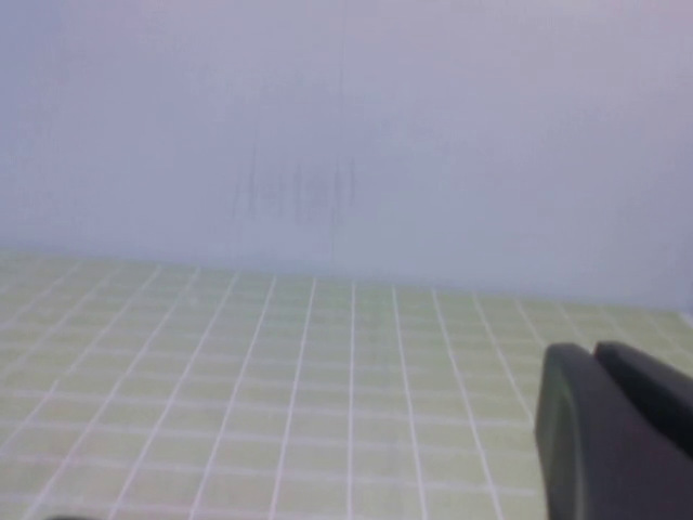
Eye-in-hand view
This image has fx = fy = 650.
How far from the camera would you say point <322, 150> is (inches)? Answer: 29.4 in.
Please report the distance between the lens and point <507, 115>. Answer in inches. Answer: 28.2 in.
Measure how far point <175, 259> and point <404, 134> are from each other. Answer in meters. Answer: 0.318 m.
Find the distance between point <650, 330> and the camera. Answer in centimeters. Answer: 71.3 cm.
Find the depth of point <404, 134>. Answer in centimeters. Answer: 73.2 cm.
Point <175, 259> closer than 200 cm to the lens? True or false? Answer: True.
